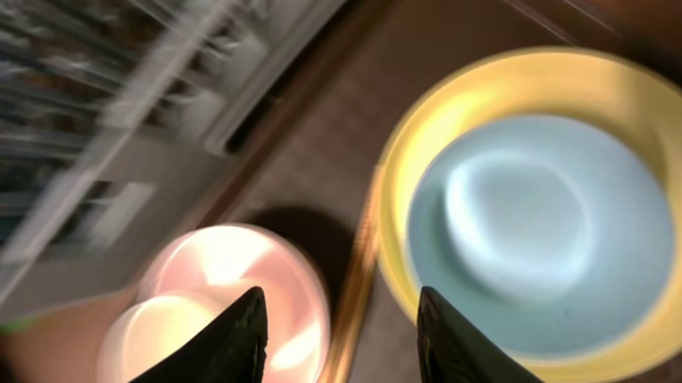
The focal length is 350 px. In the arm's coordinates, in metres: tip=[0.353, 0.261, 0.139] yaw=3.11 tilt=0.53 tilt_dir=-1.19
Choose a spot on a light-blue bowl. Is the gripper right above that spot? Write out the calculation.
Light-blue bowl: at (540, 237)
Where the gripper would land: (384, 255)
Error right in the image ≈ 0.095 m
Error up in the image ≈ 0.013 m
Image right, in the arm's axes = (cos(yaw), sin(yaw)) = (cos(3.11), sin(3.11)) = (-1.000, 0.032)
Image up, in the arm's axes = (-sin(yaw), cos(yaw)) = (-0.032, -1.000)
Move = error right × image right + error up × image up = 0.095 × (-1.000, 0.032) + 0.013 × (-0.032, -1.000) = (-0.095, -0.010) m
New position = tip + move = (0.353, 0.261) + (-0.095, -0.010) = (0.258, 0.251) m
Distance to move = √((-0.095)² + (-0.010)²) = 0.096 m
Lined up (within 0.02 m)? 0.096 ≥ 0.02, so no
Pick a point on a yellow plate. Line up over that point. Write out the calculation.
Yellow plate: at (581, 84)
Where the gripper would land: (384, 255)
Error right in the image ≈ 0.114 m
Error up in the image ≈ 0.102 m
Image right, in the arm's axes = (cos(yaw), sin(yaw)) = (cos(3.11), sin(3.11)) = (-1.000, 0.032)
Image up, in the arm's axes = (-sin(yaw), cos(yaw)) = (-0.032, -1.000)
Move = error right × image right + error up × image up = 0.114 × (-1.000, 0.032) + 0.102 × (-0.032, -1.000) = (-0.117, -0.098) m
New position = tip + move = (0.353, 0.261) + (-0.117, -0.098) = (0.236, 0.163) m
Distance to move = √((-0.117)² + (-0.098)²) = 0.153 m
Lined up already (within 0.02 m)? 0.153 ≥ 0.02, so no
